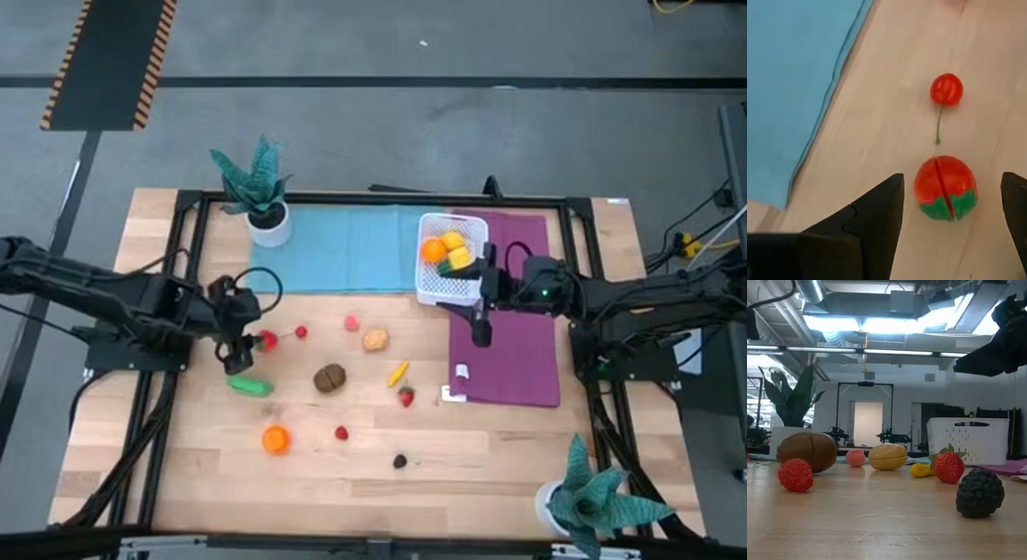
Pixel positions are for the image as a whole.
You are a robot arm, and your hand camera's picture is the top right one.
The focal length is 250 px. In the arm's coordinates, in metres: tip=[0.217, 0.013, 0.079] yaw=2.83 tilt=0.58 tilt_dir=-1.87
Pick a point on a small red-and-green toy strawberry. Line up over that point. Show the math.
Small red-and-green toy strawberry: pixel (944, 187)
Where the gripper would land: (941, 191)
Gap right in the image ≈ 0.001 m
Gap up in the image ≈ 0.003 m
Image right, in the arm's axes = (cos(yaw), sin(yaw)) = (cos(2.83), sin(2.83)) = (-0.952, 0.307)
Image up, in the arm's axes = (-sin(yaw), cos(yaw)) = (-0.307, -0.952)
Move = gap right × image right + gap up × image up = 0.001 × (-0.952, 0.307) + 0.003 × (-0.307, -0.952) = (-0.002, -0.003) m
Target = tip + move = (0.217, 0.013) + (-0.002, -0.003) = (0.215, 0.010) m
Length of the move = √((-0.002)² + (-0.003)²) = 0.004 m
Lined up already (within 0.02 m)? 0.004 < 0.02, so yes
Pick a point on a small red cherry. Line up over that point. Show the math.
Small red cherry: pixel (946, 89)
Where the gripper would land: (941, 191)
Gap right in the image ≈ 0.006 m
Gap up in the image ≈ 0.077 m
Image right, in the arm's axes = (cos(yaw), sin(yaw)) = (cos(2.83), sin(2.83)) = (-0.952, 0.307)
Image up, in the arm's axes = (-sin(yaw), cos(yaw)) = (-0.307, -0.952)
Move = gap right × image right + gap up × image up = 0.006 × (-0.952, 0.307) + 0.077 × (-0.307, -0.952) = (-0.029, -0.071) m
Target = tip + move = (0.217, 0.013) + (-0.029, -0.071) = (0.188, -0.058) m
Length of the move = √((-0.029)² + (-0.071)²) = 0.077 m
Lined up already (within 0.02 m)? 0.077 ≥ 0.02, so no
